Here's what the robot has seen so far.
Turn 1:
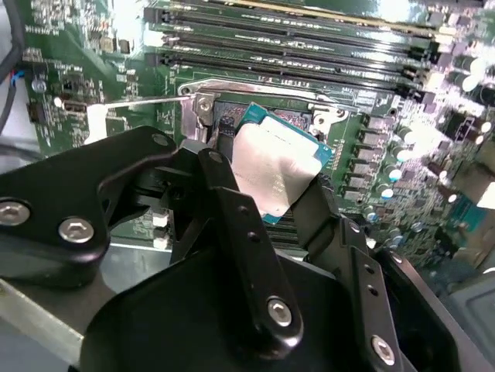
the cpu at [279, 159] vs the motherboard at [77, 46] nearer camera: The cpu
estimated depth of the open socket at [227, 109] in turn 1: 18 cm
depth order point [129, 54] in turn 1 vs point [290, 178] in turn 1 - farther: Point [129, 54] in turn 1
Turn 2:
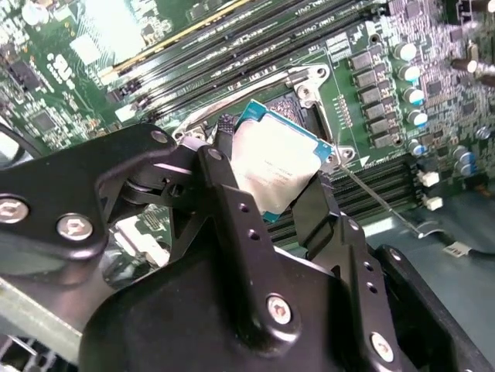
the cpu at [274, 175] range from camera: 15 cm
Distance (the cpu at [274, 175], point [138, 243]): 9 cm
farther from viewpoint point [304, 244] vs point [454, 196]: Point [454, 196]
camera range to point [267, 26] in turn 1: 16 cm
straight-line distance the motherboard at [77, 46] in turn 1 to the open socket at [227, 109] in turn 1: 9 cm
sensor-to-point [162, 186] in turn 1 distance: 10 cm
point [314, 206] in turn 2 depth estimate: 14 cm
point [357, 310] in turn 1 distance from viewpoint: 7 cm
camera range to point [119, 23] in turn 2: 16 cm
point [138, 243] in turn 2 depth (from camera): 18 cm
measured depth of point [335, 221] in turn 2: 12 cm
